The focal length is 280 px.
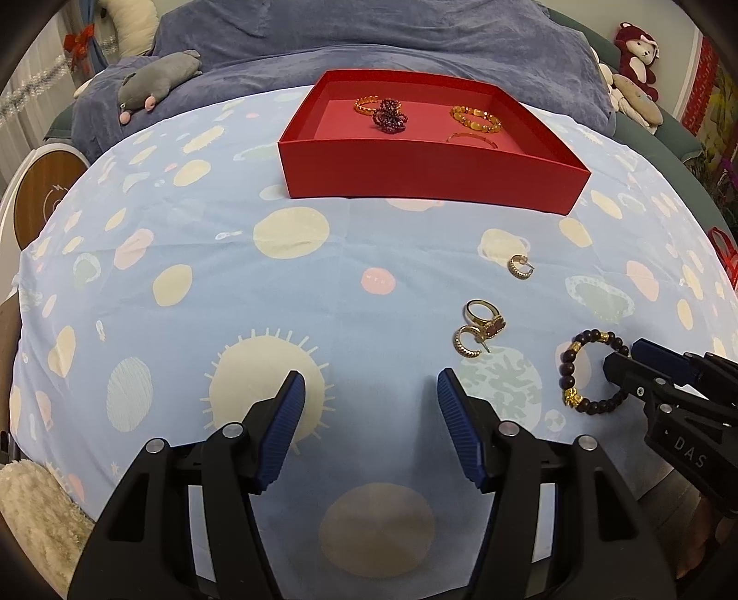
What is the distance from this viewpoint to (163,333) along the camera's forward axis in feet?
0.46

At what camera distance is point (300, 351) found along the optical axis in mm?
138

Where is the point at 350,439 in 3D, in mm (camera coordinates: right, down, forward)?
(-9, 62, 116)

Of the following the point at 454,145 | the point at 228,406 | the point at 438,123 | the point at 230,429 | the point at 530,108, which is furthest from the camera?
the point at 530,108

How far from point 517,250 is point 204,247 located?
221 mm

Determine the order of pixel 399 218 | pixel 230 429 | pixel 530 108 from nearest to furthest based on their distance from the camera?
pixel 230 429, pixel 399 218, pixel 530 108

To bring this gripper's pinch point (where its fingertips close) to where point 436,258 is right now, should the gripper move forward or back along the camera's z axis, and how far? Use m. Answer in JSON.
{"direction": "forward", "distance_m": 0.040}

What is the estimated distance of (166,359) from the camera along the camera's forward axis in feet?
0.43

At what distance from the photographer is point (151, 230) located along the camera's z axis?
18.9 cm

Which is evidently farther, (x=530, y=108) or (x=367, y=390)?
(x=530, y=108)

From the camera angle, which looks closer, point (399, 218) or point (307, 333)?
point (307, 333)

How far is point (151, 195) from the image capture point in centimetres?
21.8

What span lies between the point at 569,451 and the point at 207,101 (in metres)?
1.07

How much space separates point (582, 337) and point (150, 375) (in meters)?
0.26

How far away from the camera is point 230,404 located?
121 millimetres

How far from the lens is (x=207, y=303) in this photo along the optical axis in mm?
152

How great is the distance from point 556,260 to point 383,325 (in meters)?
0.14

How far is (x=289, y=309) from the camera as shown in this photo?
15.1 centimetres

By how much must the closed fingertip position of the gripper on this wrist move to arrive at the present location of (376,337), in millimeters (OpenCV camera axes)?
(4, -16, 12)

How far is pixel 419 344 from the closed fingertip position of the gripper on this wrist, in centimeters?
3.0

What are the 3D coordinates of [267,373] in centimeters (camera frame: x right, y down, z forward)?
(-5.0, 3.6, 13.1)

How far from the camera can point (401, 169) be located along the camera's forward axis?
17.8cm

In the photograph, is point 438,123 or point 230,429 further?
point 438,123

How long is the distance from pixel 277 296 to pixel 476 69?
1.04m

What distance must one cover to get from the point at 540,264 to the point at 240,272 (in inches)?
7.84

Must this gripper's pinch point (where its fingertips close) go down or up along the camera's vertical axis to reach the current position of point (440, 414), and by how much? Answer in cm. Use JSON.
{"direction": "down", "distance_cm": 1.9}

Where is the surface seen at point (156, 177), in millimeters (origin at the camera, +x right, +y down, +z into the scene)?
(-247, -141, 238)
